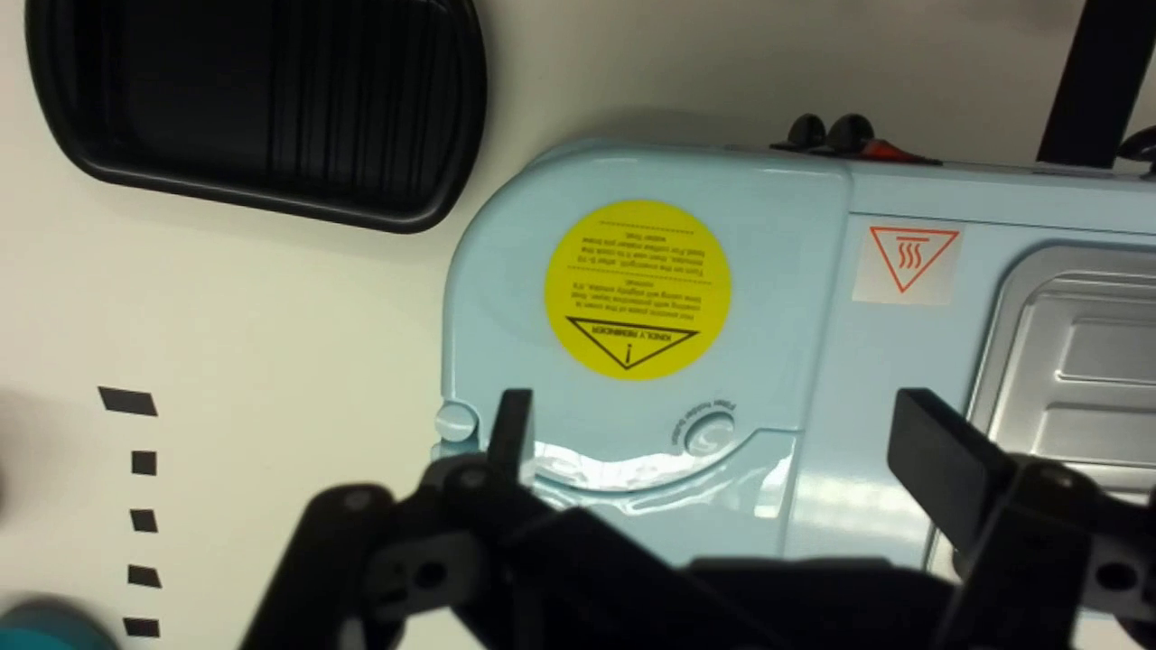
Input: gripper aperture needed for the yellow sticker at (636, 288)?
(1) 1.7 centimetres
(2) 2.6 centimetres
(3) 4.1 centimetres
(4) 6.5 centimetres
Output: 4
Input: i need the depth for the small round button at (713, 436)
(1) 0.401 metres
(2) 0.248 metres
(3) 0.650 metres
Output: 2
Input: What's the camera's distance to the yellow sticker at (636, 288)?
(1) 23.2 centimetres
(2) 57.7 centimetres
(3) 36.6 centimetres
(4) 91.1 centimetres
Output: 1
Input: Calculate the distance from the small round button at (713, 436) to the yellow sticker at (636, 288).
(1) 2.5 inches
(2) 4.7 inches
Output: 1
